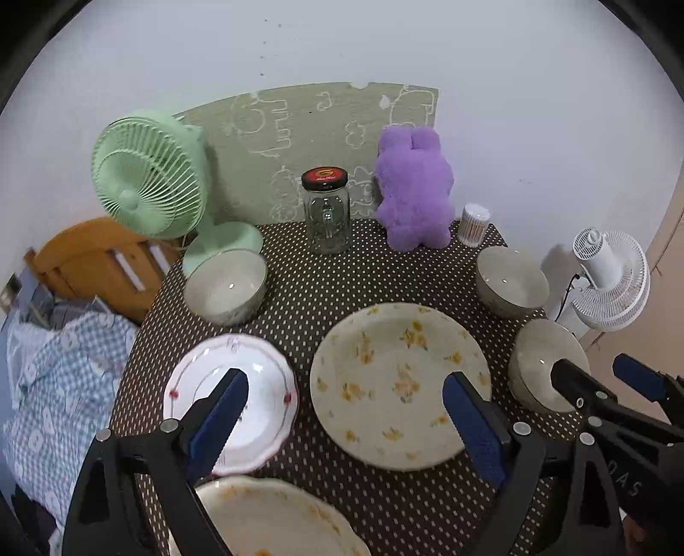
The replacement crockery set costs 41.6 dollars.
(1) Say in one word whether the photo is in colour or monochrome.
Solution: Colour
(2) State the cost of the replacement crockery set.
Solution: The replacement crockery set costs 41.6 dollars.
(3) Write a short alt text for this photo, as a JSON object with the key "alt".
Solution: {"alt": "Robot grippers over a dotted brown tabletop with plates, bowls, a glass jar, a purple plush toy and two fans nearby"}
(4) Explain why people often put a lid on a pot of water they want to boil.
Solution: A lid traps heat and steam, so the water boils faster.
(5) the depth at the spot at pixel (x=446, y=281), in metres? Leave out the unit.
Solution: 0.405
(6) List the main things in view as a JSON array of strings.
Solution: ["green fan", "white fan", "purple plush toy", "glass jar", "plates", "bowls", "dotted tablecloth", "wooden headboard or chair back", "checked blue fabric", "black gripper arms"]
(7) For this image, determine the depth of the green fan located at (x=149, y=175). (in metres) Leave out the unit.
Solution: 0.224
(8) Note to self: check how much farther the dotted brown table located at (x=364, y=277) is from the camera than the white red-trimmed plate located at (x=256, y=377). (in metres) Leave out the unit.
Solution: 0.117
